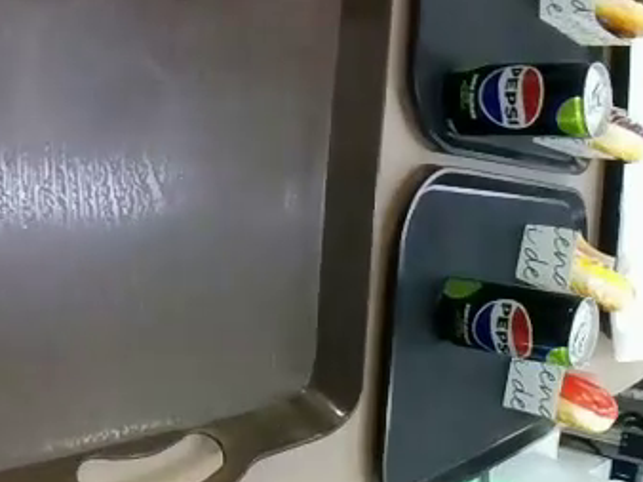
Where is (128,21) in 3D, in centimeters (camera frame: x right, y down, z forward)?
(-9.0, -10.1, 30.0)

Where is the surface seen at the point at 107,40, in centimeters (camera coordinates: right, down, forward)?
(-9.7, -9.0, 29.3)

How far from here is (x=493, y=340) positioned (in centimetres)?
49.0

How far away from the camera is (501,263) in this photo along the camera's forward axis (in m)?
0.579

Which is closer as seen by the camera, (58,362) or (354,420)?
(58,362)

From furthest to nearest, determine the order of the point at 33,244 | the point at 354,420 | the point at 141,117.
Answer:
the point at 354,420 > the point at 141,117 > the point at 33,244

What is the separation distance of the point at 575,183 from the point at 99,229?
52.7 centimetres

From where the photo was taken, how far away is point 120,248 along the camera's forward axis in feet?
1.021

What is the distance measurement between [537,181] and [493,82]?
196 mm

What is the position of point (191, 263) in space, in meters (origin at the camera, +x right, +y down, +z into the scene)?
(-0.065, 0.011, 0.341)

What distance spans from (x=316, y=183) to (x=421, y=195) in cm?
10.4

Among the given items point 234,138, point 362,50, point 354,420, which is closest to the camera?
point 234,138

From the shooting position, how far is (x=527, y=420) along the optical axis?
2.152 feet

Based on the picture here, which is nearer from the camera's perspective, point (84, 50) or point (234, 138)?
point (84, 50)

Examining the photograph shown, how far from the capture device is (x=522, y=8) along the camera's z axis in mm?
566

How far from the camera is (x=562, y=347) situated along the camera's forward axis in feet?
1.486

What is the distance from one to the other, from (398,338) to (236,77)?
0.725 feet

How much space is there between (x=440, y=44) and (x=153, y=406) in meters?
0.318

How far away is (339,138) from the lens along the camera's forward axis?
1.335 feet

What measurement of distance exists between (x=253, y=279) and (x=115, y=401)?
10.2cm

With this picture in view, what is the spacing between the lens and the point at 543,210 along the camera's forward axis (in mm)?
628

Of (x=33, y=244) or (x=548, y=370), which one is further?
(x=548, y=370)

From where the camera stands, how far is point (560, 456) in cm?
100.9
